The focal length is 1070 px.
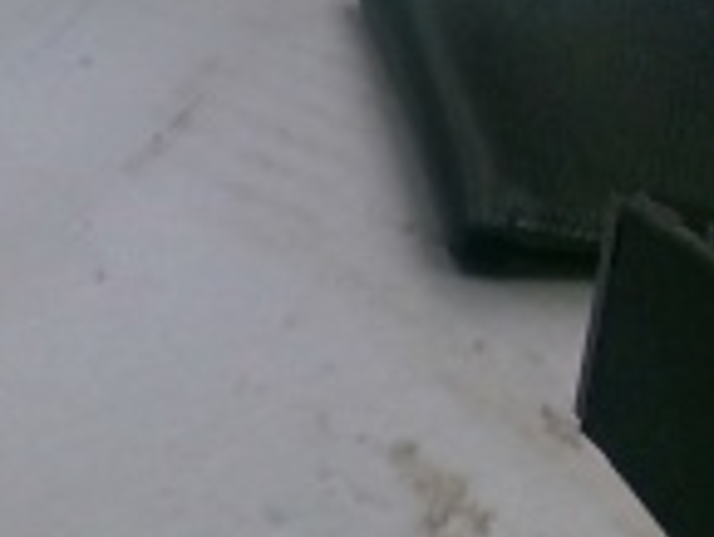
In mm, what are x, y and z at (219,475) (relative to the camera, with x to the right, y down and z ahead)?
(-23, 35, 180)

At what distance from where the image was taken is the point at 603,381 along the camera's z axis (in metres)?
0.111

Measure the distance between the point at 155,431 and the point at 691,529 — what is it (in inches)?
4.11

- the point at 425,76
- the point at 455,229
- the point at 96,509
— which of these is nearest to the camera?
the point at 96,509

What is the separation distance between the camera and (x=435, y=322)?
218 millimetres

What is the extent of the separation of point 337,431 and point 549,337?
0.053m

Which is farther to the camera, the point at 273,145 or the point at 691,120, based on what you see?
the point at 691,120

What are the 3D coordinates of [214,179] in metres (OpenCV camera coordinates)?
(-0.031, -0.019, 0.227)

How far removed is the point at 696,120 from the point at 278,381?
0.399ft

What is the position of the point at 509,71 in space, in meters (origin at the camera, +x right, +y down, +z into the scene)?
(0.033, -0.044, 0.251)

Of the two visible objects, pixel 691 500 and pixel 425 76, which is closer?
pixel 691 500

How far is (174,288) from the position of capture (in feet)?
0.669

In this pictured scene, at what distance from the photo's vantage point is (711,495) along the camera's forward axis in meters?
0.095

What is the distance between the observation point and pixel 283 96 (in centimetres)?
25.3

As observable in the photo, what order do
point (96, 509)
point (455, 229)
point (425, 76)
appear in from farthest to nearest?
point (425, 76) > point (455, 229) > point (96, 509)

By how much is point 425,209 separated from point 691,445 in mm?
146

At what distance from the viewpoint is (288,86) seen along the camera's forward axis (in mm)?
256

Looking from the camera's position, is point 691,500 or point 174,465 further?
point 174,465

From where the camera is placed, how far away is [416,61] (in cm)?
25.0

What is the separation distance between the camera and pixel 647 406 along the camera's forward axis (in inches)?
4.06

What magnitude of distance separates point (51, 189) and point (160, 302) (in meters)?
0.035

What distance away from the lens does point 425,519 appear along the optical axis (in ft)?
0.615
